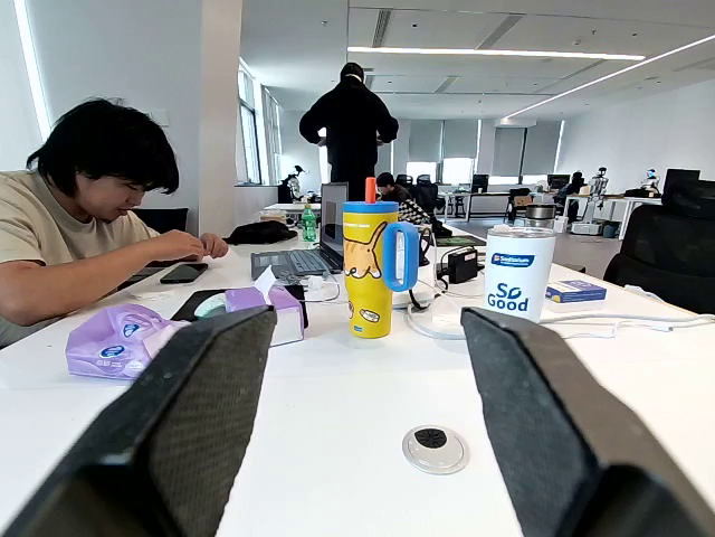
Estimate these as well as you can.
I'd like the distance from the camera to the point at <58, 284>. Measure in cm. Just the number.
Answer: 60.6
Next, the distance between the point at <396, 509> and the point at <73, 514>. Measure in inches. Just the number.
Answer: 10.0
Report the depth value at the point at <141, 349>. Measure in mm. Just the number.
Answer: 415
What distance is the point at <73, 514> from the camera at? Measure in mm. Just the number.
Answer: 43
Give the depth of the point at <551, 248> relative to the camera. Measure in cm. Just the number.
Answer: 44.4
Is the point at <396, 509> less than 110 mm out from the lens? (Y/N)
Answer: N
